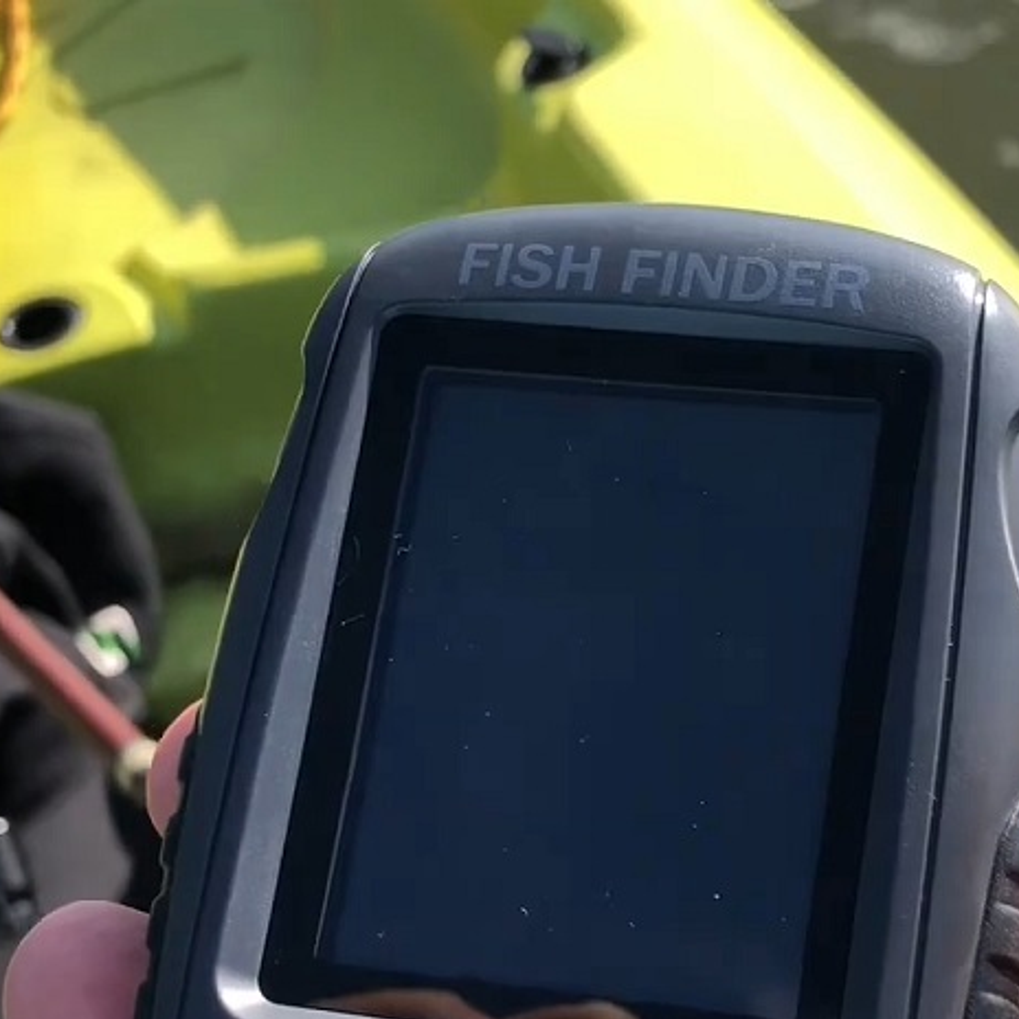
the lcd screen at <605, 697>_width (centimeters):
4.5
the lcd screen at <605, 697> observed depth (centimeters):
25.6
